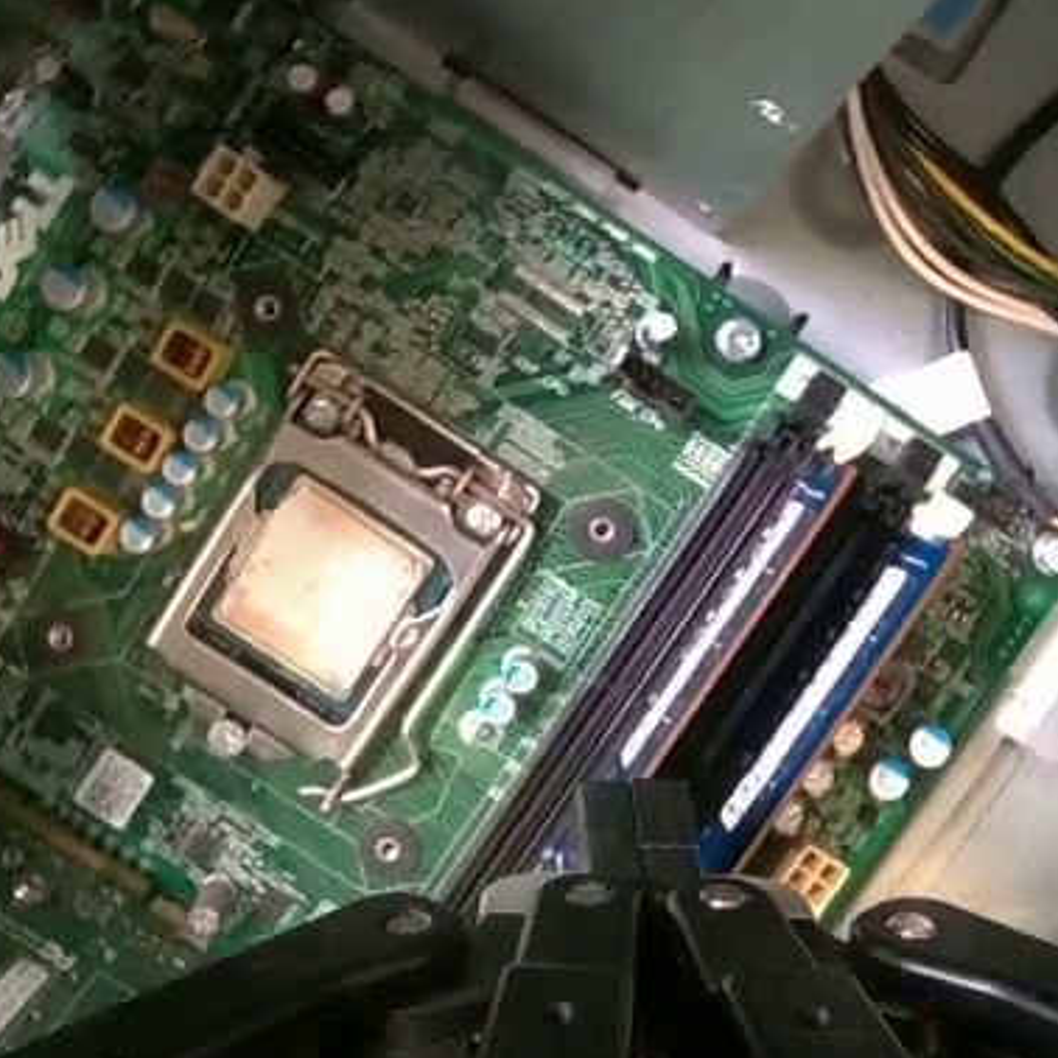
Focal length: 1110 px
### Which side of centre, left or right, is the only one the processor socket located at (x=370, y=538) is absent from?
right

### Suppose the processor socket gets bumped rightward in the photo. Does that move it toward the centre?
yes

